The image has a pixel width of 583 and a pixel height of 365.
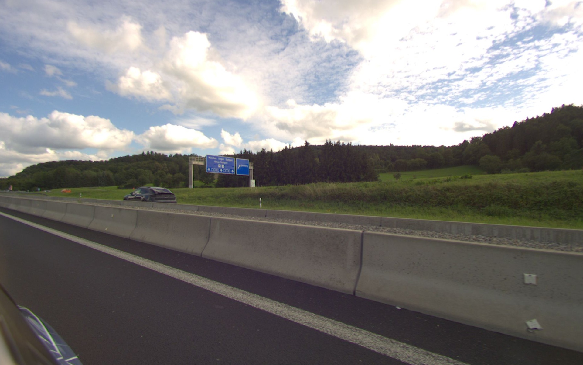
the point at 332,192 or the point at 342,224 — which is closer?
the point at 342,224

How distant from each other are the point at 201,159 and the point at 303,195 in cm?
4459

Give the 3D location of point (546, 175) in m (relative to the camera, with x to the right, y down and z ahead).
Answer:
(19.82, -0.43, 23.10)

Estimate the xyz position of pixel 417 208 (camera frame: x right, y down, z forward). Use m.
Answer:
(9.41, 1.91, 21.87)

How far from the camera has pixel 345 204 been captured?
85.9 ft

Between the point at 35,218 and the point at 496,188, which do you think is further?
the point at 496,188

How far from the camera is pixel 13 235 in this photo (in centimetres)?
984

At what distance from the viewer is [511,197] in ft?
62.8

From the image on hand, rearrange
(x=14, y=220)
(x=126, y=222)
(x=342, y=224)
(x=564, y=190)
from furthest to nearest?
(x=564, y=190), (x=14, y=220), (x=126, y=222), (x=342, y=224)

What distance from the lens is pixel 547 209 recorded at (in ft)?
57.9

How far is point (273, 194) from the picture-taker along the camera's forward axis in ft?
106

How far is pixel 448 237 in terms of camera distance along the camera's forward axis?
4.93 m

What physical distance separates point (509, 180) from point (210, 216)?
77.5 feet

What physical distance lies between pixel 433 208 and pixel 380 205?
3961 millimetres

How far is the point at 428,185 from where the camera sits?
82.2 ft

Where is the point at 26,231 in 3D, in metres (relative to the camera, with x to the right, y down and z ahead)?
(-9.34, 1.72, 10.88)

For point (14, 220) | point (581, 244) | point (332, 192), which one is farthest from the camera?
point (332, 192)

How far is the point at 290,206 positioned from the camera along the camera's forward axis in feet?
95.5

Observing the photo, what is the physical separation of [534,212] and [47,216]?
26252mm

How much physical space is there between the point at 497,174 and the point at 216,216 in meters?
28.8

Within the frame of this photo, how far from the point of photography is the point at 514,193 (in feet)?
63.0

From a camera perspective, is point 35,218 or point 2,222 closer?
point 2,222

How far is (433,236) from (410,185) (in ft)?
76.0
